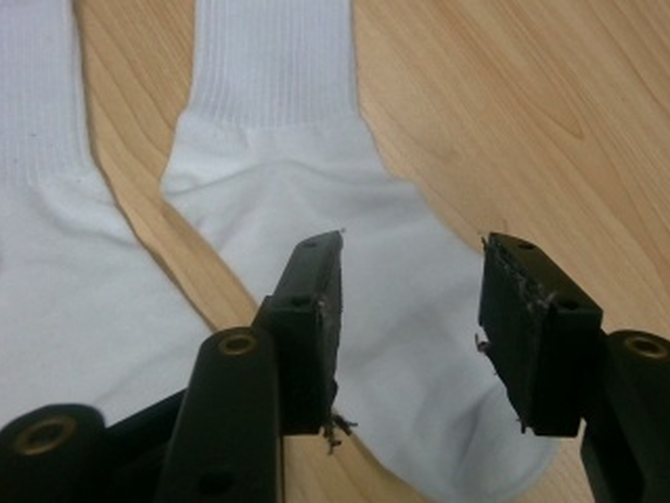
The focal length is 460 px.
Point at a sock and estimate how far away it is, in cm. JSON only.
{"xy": [277, 179], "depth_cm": 19.1}
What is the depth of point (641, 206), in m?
0.214
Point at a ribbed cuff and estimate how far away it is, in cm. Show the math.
Location: (275, 74)
Edge pixels: (195, 63), (352, 63)
Span in the image = 352 − 195 = 157 px
True span ≈ 6.9 cm
Depth = focal length × true span ÷ span in the image = 460 × 6.9 ÷ 157 = 20.2 cm
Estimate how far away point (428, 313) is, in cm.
18.8
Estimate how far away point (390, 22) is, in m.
0.216
